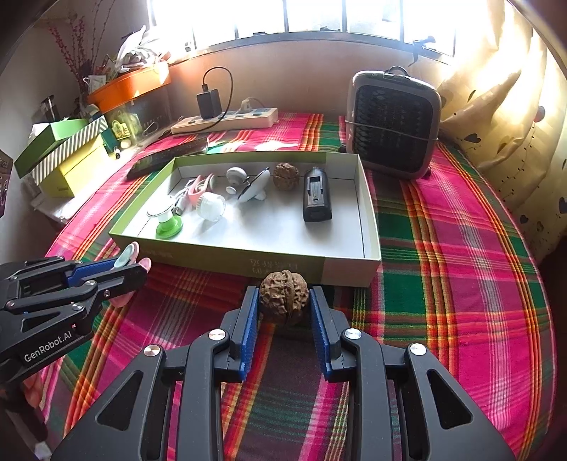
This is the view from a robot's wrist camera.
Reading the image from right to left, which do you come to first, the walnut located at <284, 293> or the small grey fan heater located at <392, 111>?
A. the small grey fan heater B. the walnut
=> A
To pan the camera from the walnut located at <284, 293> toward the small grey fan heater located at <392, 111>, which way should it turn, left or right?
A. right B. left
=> A
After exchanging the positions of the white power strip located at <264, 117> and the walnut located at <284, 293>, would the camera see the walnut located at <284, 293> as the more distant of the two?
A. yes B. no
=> A
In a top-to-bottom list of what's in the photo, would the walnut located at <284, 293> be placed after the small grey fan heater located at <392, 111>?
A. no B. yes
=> B
